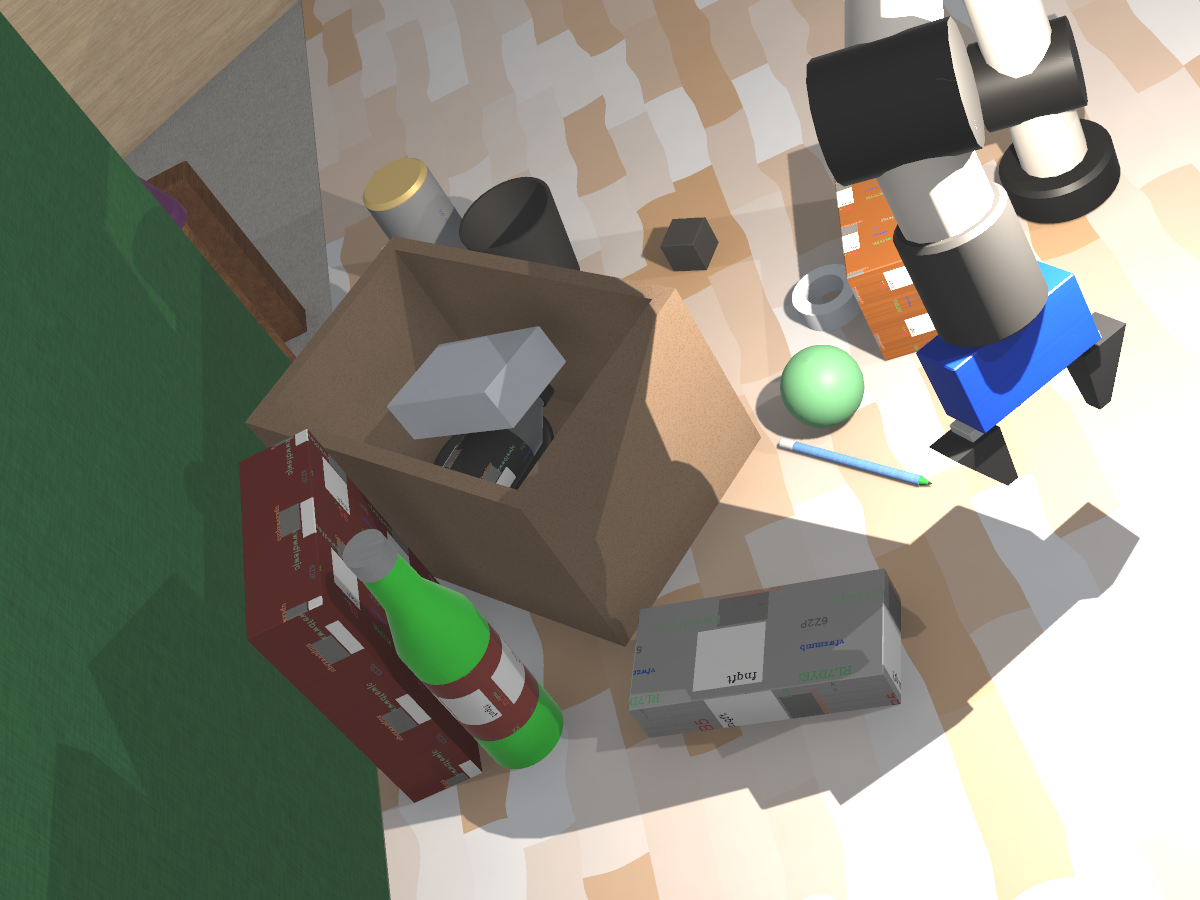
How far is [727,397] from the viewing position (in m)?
1.294

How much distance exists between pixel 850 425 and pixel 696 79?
0.508m

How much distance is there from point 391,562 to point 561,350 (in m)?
0.335

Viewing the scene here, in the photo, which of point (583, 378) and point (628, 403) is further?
point (583, 378)

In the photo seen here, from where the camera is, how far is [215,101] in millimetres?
3689

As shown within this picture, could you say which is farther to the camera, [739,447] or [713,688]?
[739,447]

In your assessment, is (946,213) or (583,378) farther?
(583,378)

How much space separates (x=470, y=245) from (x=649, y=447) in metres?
0.367

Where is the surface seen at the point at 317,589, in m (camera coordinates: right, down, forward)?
(-0.180, 0.089, 1.108)

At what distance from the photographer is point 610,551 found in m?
1.228

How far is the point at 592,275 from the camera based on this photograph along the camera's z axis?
1272 mm

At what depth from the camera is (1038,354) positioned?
0.949 metres

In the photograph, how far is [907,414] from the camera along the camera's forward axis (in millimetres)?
1288

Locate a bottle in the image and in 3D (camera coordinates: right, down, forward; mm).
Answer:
(459, 656), at (-92, 136, 1143)

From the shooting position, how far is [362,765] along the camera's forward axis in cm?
217.0

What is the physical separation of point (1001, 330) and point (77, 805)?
0.983 m

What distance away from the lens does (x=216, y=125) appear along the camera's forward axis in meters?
3.621

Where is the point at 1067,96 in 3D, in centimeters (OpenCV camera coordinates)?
(33.9, -25.7, 126.1)
